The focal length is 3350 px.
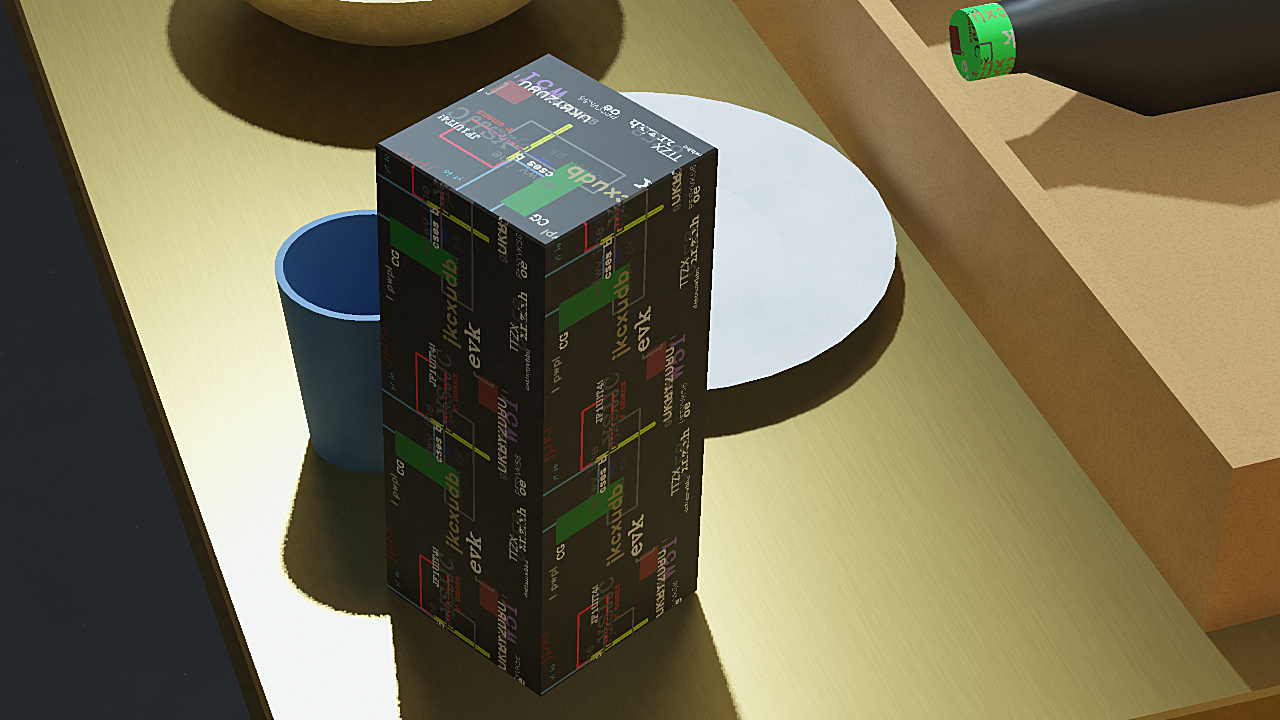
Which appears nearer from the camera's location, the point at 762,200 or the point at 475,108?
the point at 475,108

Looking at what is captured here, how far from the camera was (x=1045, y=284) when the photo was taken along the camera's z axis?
1239 millimetres

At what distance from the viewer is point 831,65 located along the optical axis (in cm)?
139.6

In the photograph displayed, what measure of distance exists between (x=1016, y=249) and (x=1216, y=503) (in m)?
0.155

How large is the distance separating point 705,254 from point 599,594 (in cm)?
12.8

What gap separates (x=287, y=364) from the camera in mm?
1279

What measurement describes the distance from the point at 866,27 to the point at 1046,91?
119mm

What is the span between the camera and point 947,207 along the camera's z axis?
131.1 centimetres

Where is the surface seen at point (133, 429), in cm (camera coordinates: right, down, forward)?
(-39.4, 5.4, 260.9)

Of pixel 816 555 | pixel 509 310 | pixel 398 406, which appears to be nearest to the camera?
pixel 509 310

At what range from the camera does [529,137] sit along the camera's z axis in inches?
42.01

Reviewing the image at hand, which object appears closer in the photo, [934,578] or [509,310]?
[509,310]

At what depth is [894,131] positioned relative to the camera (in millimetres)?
1346

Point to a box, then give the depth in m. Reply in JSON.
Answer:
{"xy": [544, 366], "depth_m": 1.050}

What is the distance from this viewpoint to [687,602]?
1.178 metres

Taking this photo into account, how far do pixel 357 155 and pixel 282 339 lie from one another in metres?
0.127

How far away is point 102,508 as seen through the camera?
253.4 centimetres

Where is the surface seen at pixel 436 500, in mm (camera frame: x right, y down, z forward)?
(-69, 47, 1130)
